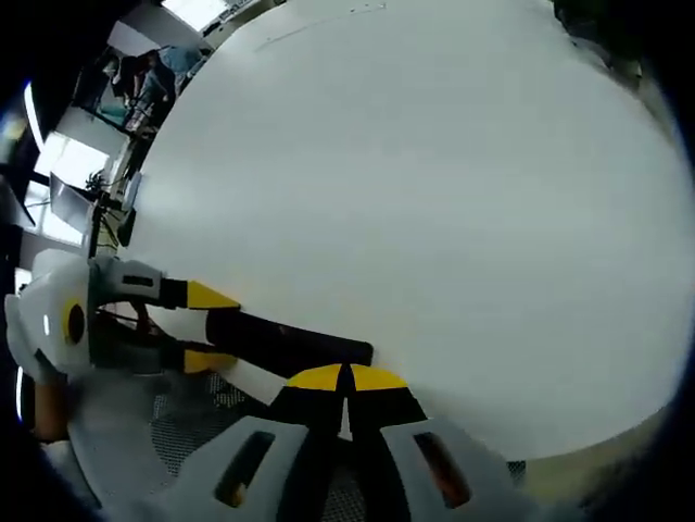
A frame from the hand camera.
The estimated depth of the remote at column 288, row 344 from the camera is 149 mm.
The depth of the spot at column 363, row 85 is 175 mm.
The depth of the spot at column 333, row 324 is 147 mm.
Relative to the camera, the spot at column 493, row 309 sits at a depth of 112 mm.
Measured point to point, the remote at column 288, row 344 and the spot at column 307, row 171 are 135 mm apart.
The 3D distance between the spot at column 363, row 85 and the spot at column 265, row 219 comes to 161 mm.
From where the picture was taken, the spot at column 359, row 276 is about 146 mm away.
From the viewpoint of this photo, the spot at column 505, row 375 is 100 mm away.
